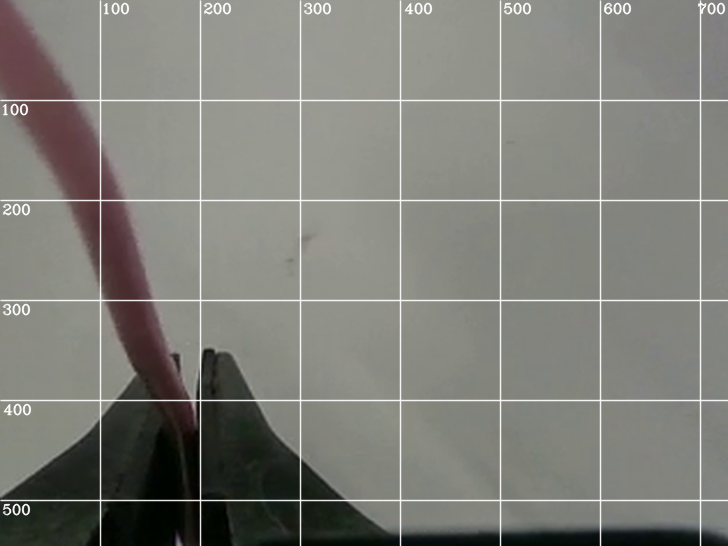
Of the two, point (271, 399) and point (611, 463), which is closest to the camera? Point (611, 463).
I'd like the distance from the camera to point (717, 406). 0.203 meters.
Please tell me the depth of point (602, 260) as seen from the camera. 0.217 meters.
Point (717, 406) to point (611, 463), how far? 0.025 meters.
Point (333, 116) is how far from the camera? 0.252 meters.
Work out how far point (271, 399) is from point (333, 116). 0.079 meters.
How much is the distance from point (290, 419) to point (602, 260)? 0.087 meters.
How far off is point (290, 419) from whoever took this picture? 0.242 meters.
